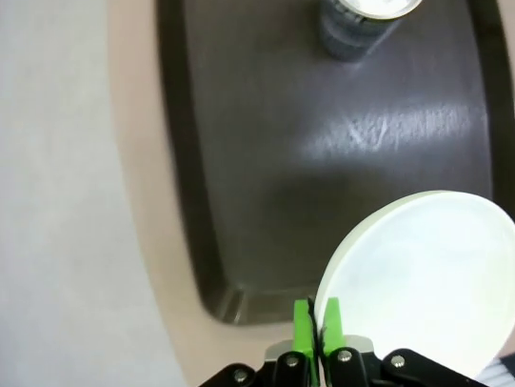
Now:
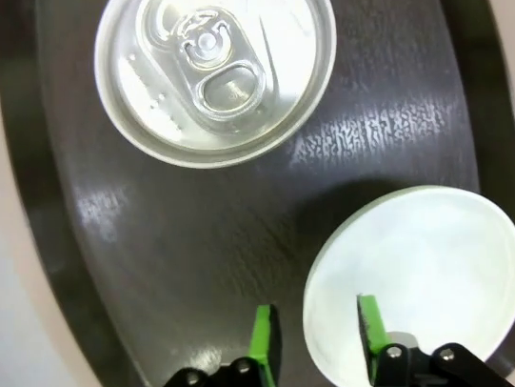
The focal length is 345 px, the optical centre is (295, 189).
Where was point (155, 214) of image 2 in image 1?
[264, 96]
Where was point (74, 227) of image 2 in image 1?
[198, 100]
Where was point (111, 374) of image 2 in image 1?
[194, 225]
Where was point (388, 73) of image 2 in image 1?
[420, 31]
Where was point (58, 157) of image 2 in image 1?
[197, 50]
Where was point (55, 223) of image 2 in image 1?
[183, 95]
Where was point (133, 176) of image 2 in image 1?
[253, 68]
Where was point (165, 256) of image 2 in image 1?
[265, 126]
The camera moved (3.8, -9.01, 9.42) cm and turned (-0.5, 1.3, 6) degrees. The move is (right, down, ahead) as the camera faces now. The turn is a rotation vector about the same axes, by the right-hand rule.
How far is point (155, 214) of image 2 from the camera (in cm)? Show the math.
In image 1: (264, 96)
Lens distortion: too large to triangulate
Depth: about 18.1 cm
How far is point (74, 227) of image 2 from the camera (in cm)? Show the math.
In image 1: (198, 100)
Lens distortion: too large to triangulate
Depth: about 17.6 cm
